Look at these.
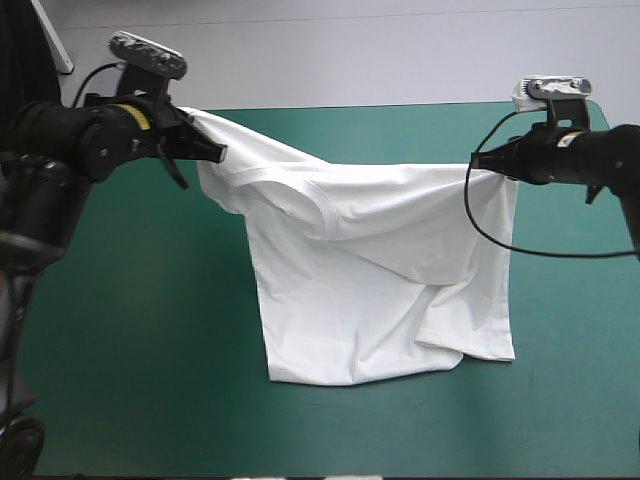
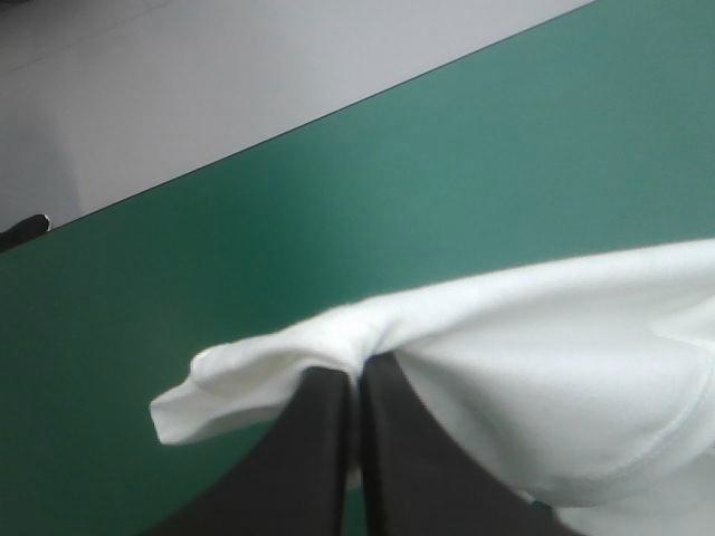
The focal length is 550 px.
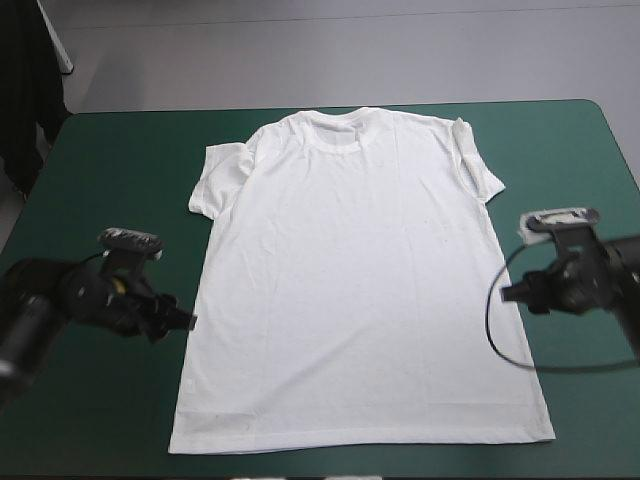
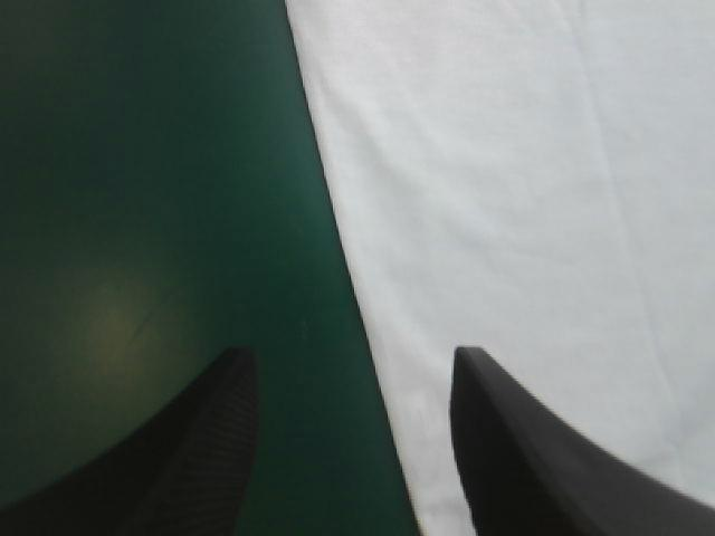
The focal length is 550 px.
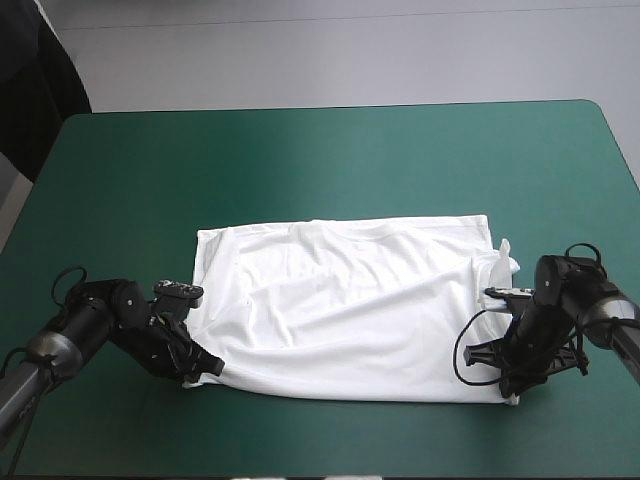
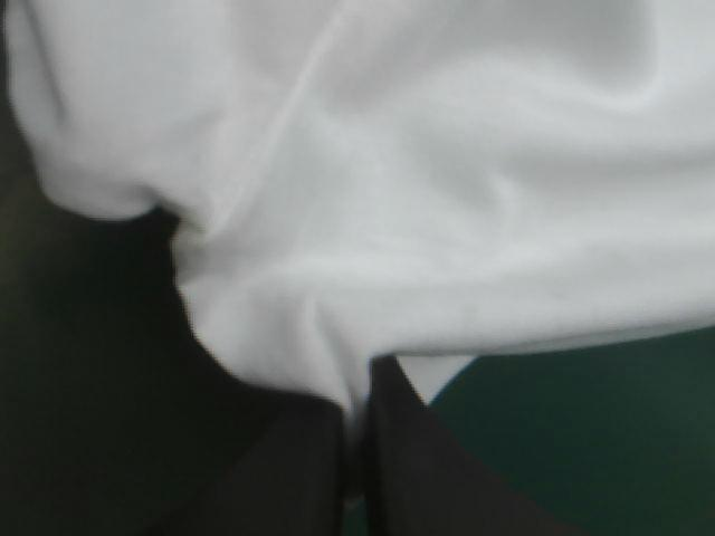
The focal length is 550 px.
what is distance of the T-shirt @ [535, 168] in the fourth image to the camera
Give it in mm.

249 mm

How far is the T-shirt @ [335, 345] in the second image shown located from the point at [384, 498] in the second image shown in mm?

46 mm

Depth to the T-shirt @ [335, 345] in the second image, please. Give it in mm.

111 mm

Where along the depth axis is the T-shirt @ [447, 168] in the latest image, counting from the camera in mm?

133 mm

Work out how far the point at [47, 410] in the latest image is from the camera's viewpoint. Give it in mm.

129 mm

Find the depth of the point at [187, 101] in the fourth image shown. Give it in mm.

243 mm

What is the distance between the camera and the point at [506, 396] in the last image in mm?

155 mm

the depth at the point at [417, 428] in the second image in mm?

84 mm

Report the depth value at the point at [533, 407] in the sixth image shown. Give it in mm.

158 mm

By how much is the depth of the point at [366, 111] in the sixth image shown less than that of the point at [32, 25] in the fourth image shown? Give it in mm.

114 mm

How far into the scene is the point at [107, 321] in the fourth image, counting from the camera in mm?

245 mm

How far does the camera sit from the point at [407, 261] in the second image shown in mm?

488 mm

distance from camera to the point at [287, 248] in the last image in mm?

122 mm

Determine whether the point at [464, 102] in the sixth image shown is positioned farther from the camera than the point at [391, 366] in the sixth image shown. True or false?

true

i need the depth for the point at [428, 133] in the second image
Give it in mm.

554 mm

